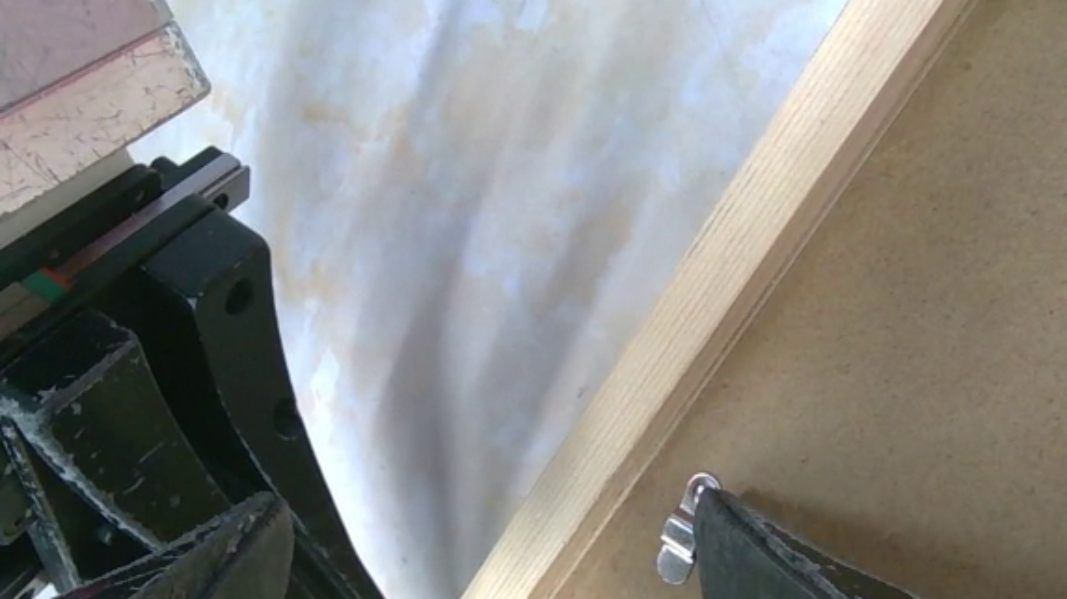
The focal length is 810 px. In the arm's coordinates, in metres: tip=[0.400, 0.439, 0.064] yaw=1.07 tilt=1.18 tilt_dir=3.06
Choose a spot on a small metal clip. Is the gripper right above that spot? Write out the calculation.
Small metal clip: pixel (682, 527)
Where the gripper would land: (586, 508)
Gap right in the image ~ 0.019 m
Gap up in the image ~ -0.003 m
Image right, in the arm's axes = (cos(yaw), sin(yaw)) = (cos(1.07), sin(1.07)) = (0.480, 0.877)
Image up, in the arm's axes = (-sin(yaw), cos(yaw)) = (-0.877, 0.480)
Move = gap right * image right + gap up * image up = 0.019 * (0.480, 0.877) + (-0.003) * (-0.877, 0.480) = (0.012, 0.015) m
Goal = tip + move = (0.400, 0.439) + (0.012, 0.015) = (0.412, 0.454) m
Distance to move = sqrt(0.012**2 + 0.015**2) = 0.019 m
Lined up (within 0.02 m)? 0.019 < 0.02, so yes
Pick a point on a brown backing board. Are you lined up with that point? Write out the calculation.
Brown backing board: pixel (1028, 319)
Where the gripper would land: (586, 508)
Gap right in the image ~ 0.079 m
Gap up in the image ~ 0.030 m
Image right, in the arm's axes = (cos(yaw), sin(yaw)) = (cos(1.07), sin(1.07)) = (0.480, 0.877)
Image up, in the arm's axes = (-sin(yaw), cos(yaw)) = (-0.877, 0.480)
Move = gap right * image right + gap up * image up = 0.079 * (0.480, 0.877) + 0.030 * (-0.877, 0.480) = (0.012, 0.084) m
Goal = tip + move = (0.400, 0.439) + (0.012, 0.084) = (0.412, 0.523) m
Distance to move = sqrt(0.012**2 + 0.084**2) = 0.085 m
Lined up (within 0.02 m)? 0.085 >= 0.02, so no
